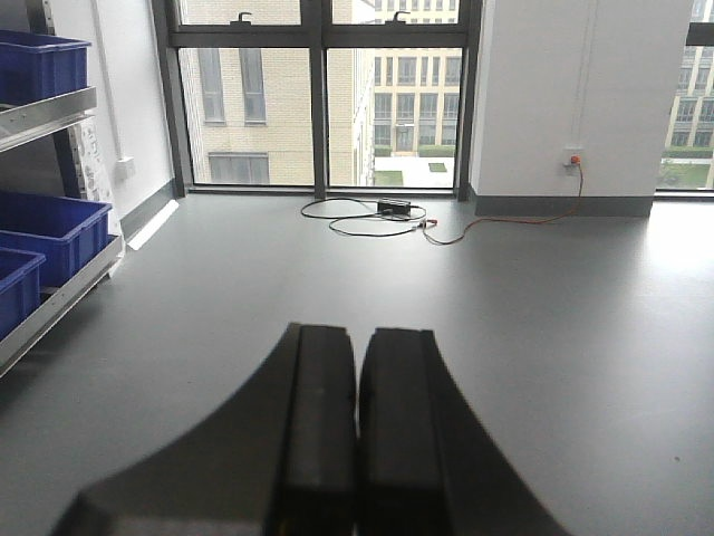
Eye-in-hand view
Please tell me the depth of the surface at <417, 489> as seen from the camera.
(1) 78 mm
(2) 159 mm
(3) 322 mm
(1)
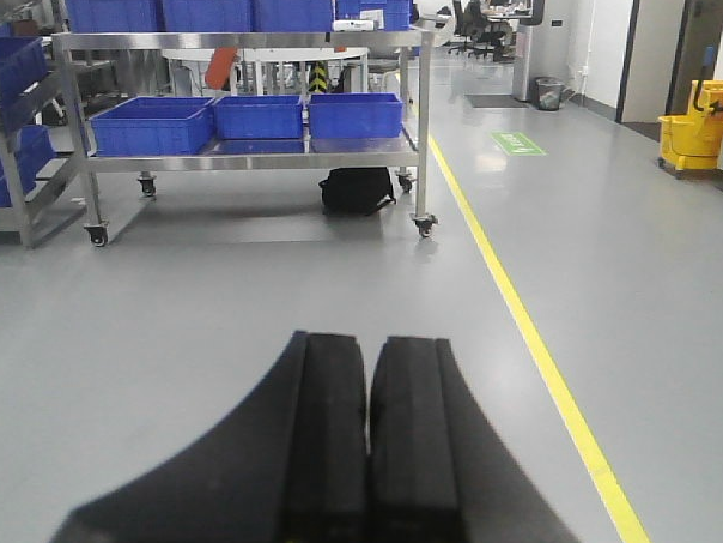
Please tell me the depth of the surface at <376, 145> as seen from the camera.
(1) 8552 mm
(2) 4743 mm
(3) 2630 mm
(3)
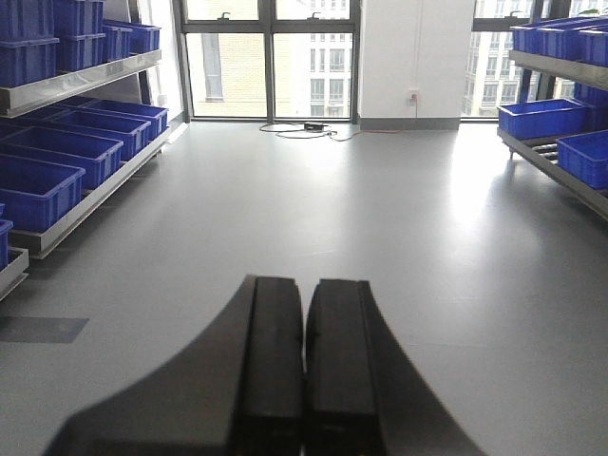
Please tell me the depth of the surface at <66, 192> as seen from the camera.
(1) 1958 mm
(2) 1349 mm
(1)
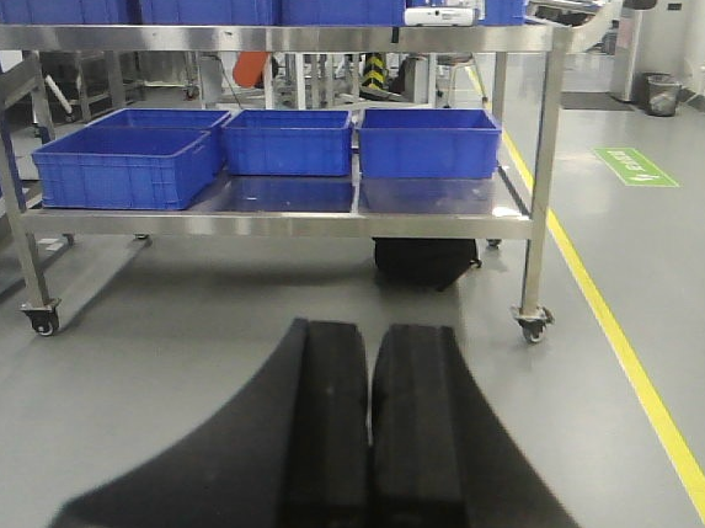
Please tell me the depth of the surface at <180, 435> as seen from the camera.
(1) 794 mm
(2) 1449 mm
(2)
